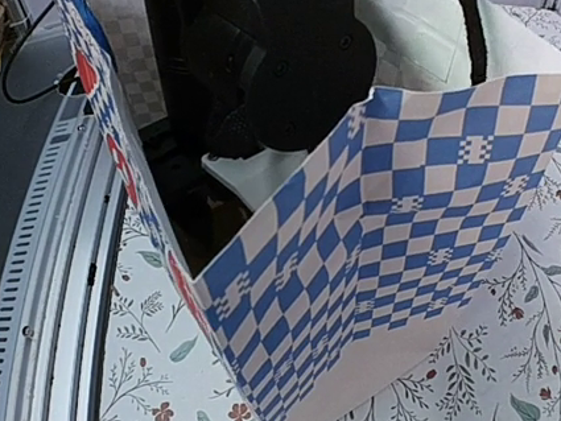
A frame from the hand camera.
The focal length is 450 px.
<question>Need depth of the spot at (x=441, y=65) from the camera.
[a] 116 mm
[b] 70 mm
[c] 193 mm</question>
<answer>[c]</answer>
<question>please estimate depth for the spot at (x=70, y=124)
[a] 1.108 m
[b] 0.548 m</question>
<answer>[b]</answer>
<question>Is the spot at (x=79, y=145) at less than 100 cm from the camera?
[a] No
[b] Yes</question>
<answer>[b]</answer>
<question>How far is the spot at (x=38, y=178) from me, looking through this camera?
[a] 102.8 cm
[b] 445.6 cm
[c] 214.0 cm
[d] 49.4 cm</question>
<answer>[d]</answer>
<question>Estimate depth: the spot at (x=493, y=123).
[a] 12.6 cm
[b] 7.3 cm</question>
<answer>[a]</answer>
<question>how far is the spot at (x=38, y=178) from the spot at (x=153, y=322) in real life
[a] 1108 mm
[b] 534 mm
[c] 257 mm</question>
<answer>[c]</answer>
